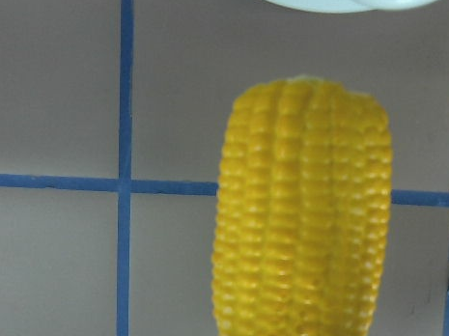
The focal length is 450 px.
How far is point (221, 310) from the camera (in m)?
0.128
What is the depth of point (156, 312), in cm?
33.7
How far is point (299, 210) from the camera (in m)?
0.117
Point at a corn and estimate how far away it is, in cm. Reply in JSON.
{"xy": [302, 210], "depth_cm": 11.7}
